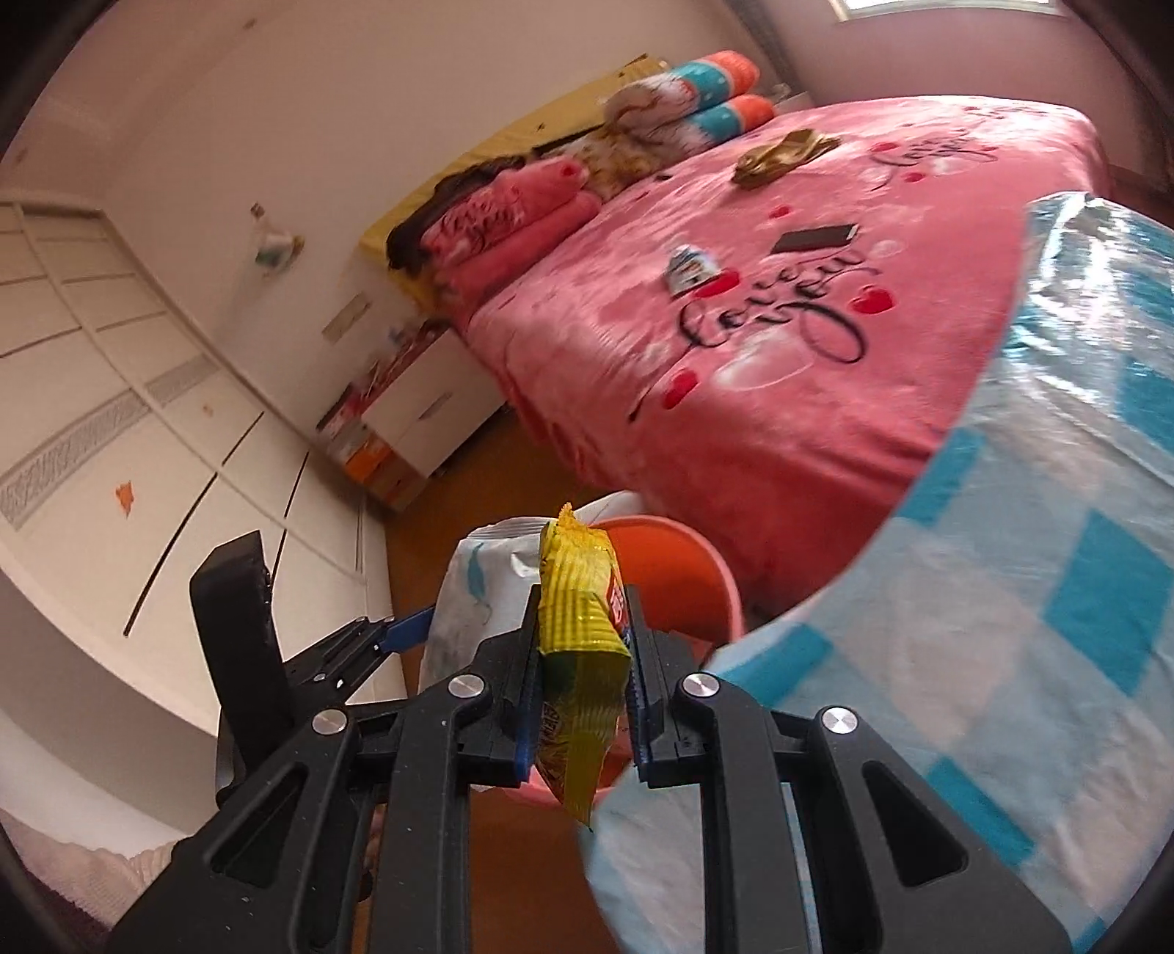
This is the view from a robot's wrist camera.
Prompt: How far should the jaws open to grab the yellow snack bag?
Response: about 18 millimeters

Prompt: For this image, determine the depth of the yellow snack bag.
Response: about 92 millimeters

